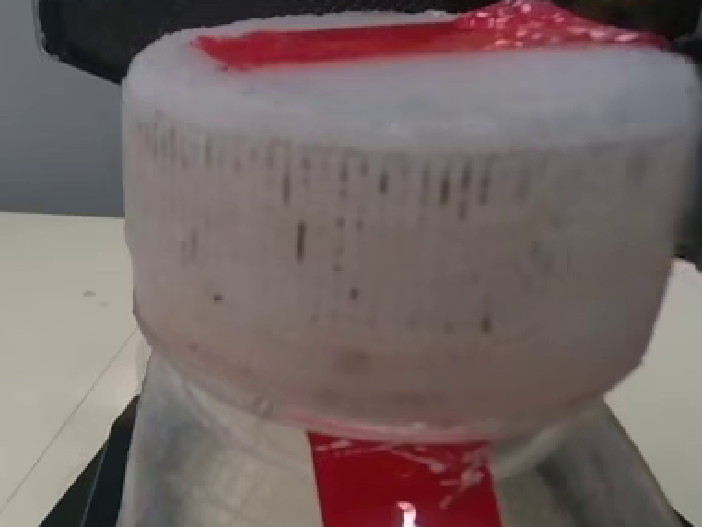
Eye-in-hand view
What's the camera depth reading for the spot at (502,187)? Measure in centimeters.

Maybe 6.3 centimeters.

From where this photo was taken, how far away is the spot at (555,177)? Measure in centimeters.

6.3 centimeters, roughly.

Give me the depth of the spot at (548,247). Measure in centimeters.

Somewhere near 6.8 centimeters.

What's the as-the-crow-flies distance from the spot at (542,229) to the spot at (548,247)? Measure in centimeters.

Estimated: 0.2 centimeters.

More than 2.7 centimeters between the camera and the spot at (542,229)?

Yep

